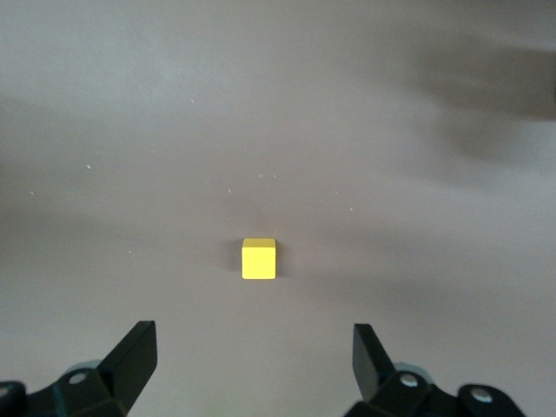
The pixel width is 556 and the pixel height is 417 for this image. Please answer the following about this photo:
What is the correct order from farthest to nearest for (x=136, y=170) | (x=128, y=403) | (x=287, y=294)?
(x=287, y=294), (x=136, y=170), (x=128, y=403)

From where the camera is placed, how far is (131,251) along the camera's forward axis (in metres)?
0.54

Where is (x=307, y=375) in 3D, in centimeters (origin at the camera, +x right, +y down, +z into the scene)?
(5.0, 29.6, 59.7)

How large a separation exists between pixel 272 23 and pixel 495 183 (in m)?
0.41

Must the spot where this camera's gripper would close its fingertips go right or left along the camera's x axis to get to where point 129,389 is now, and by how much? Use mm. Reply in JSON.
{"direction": "left", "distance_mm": 45}

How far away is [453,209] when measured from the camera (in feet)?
1.74

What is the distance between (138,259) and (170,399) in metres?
0.27

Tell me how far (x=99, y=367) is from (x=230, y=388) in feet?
1.84

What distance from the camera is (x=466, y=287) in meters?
0.56

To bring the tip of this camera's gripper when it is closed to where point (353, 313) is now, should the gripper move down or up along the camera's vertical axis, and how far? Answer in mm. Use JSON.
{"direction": "down", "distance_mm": 116}

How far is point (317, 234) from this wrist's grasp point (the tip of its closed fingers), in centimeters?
38.1

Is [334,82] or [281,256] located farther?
[281,256]

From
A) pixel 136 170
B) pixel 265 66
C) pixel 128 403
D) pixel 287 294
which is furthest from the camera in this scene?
pixel 287 294

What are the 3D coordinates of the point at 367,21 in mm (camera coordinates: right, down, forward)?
(122, -264, 468)

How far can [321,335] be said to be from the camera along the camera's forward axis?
57.9 centimetres

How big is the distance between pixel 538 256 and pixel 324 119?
16.47 inches

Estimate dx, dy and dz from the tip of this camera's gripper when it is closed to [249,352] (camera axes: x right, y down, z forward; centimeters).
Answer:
(-4.2, 18.9, 42.2)

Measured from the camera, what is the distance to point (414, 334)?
0.58m

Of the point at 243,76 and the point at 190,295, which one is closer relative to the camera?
the point at 243,76

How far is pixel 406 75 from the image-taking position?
1.587ft

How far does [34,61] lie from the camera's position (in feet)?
1.57

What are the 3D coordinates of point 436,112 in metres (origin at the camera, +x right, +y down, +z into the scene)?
(0.232, -0.144, 0.495)

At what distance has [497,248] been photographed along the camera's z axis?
1.784ft

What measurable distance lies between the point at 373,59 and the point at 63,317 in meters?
0.65

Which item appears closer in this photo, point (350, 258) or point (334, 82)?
point (334, 82)

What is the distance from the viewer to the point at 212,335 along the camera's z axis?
1.899 ft

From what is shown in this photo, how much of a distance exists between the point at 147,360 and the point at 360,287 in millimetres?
463
